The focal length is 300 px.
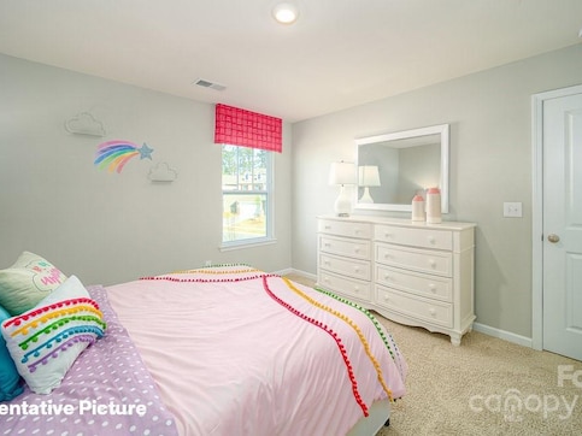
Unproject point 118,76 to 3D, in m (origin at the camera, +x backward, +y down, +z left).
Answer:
(-2.90, -1.34, 1.63)

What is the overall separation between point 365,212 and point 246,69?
81.2 inches

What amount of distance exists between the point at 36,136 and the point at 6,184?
0.46 metres

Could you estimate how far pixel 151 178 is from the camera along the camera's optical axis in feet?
10.7

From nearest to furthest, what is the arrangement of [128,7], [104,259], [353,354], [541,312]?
[353,354]
[128,7]
[541,312]
[104,259]

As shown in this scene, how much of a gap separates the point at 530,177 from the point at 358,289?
1833mm

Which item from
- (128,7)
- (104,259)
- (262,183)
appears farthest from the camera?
(262,183)

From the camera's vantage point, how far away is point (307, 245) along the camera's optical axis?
4.45 meters

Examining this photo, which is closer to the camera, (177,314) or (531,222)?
(177,314)

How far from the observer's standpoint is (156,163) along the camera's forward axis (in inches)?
130

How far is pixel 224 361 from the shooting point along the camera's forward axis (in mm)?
1117

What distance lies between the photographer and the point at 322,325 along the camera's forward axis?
1386 millimetres

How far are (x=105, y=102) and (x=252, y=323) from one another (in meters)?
2.73

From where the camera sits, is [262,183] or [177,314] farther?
[262,183]

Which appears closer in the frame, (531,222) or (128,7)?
(128,7)

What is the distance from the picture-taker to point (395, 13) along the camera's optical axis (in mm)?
1874

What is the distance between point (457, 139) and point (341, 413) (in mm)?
2632

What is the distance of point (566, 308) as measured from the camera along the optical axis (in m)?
2.30

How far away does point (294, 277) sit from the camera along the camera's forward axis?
4492mm

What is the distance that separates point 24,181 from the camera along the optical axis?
2587 mm

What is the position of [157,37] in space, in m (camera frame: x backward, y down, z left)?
(-2.19, -1.29, 0.96)

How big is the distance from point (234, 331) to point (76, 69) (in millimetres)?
2849

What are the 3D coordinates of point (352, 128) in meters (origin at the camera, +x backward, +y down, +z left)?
(-3.77, -1.12, -0.77)
